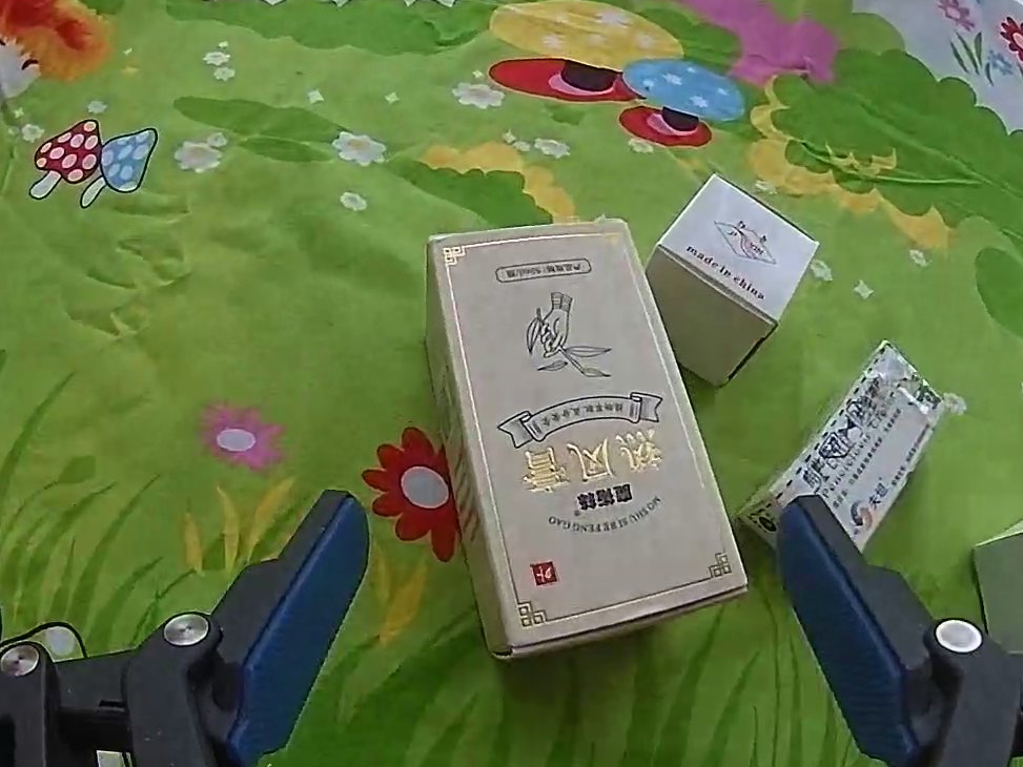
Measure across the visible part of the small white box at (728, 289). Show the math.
Physical size ~ 3.9 cm
Opposite edges: (659, 240), (776, 323)
Size in the image = sqrt((776 - 659)**2 + (323 - 240)**2) = 143 px
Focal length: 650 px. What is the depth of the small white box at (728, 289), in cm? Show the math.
Depth = focal length * physical size / size in the image = 650 * 3.9 / 143 = 17.7 cm
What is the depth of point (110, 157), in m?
0.201
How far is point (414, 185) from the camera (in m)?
0.219
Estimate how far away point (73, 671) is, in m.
0.061
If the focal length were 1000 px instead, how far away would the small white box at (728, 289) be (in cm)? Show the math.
Depth = focal length * physical size / size in the image = 1000 * 3.9 / 143 = 27.3 cm
